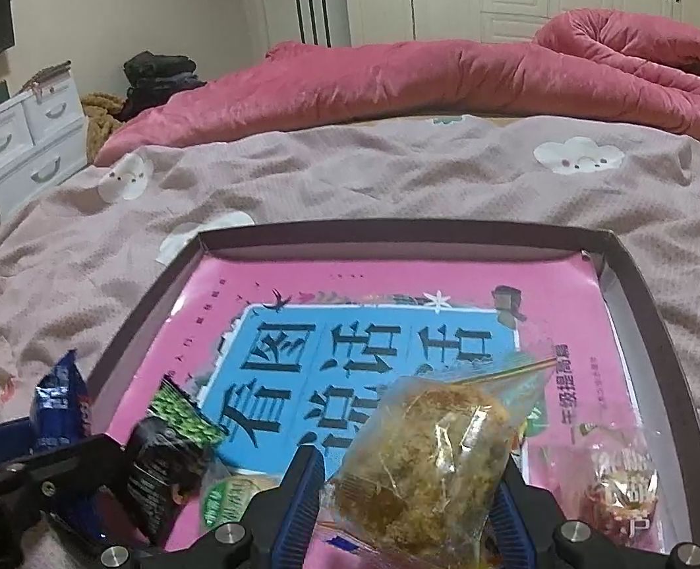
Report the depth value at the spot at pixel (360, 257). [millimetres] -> About 282 millimeters.
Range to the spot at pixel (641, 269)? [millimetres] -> About 227 millimeters.
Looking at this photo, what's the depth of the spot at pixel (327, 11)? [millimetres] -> About 2653 millimeters.
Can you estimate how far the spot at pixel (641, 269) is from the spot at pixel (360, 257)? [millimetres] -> About 199 millimeters.
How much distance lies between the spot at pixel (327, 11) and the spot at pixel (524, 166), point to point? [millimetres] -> About 3096 millimeters.
